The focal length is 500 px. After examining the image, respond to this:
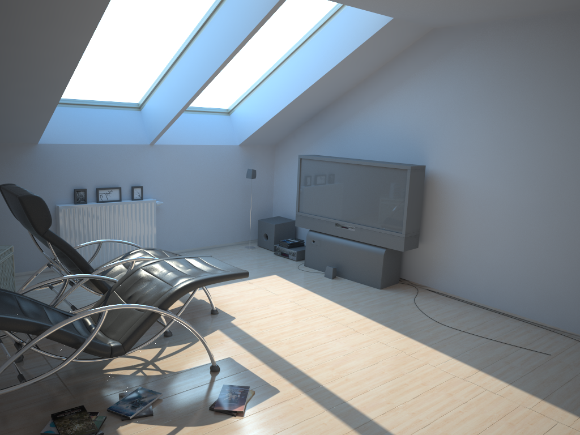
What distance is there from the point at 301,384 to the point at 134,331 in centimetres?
123

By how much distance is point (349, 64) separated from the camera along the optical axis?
5.83 metres

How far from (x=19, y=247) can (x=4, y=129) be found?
4.44ft

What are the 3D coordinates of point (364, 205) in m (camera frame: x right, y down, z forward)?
(0.88, -0.14, 5.92)

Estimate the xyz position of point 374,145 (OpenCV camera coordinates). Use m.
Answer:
(1.06, -0.91, 6.30)

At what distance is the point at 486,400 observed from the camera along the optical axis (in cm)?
351

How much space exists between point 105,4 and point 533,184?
409cm

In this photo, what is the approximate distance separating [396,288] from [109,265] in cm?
329

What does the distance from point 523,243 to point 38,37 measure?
15.4ft

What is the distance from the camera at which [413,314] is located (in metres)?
5.07

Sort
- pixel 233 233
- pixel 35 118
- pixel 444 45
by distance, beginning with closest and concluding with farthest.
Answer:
1. pixel 35 118
2. pixel 444 45
3. pixel 233 233

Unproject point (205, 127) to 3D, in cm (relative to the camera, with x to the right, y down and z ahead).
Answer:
(-120, -128, 713)

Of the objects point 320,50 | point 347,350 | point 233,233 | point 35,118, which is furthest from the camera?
point 233,233

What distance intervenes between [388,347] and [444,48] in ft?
10.7

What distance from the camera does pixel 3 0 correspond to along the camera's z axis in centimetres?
347

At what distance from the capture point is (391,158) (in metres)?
6.12

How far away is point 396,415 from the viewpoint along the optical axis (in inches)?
129

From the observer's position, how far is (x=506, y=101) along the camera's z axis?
497cm

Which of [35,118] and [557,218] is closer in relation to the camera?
[557,218]

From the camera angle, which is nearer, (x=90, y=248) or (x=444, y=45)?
(x=444, y=45)

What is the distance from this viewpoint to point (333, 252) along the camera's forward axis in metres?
6.27

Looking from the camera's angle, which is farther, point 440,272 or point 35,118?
point 440,272

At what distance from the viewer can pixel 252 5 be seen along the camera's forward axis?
15.0 ft
